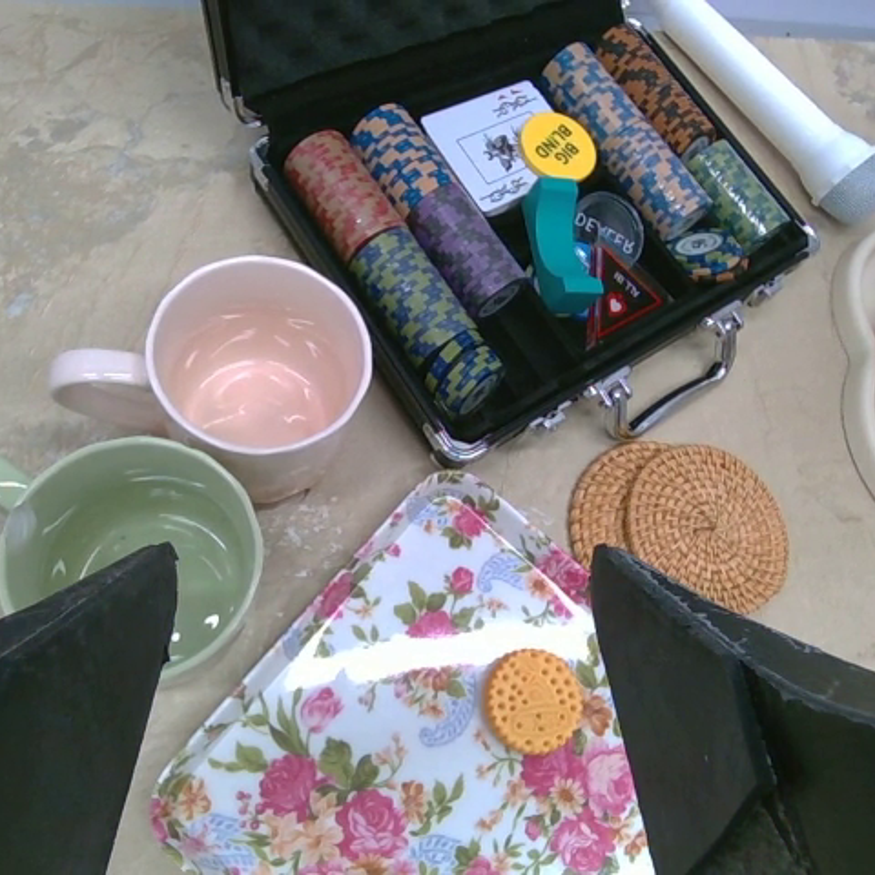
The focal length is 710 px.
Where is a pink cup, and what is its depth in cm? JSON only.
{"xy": [252, 374], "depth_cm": 36.0}
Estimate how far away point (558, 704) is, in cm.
33.4
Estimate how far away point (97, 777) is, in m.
0.110
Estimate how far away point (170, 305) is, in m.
0.278
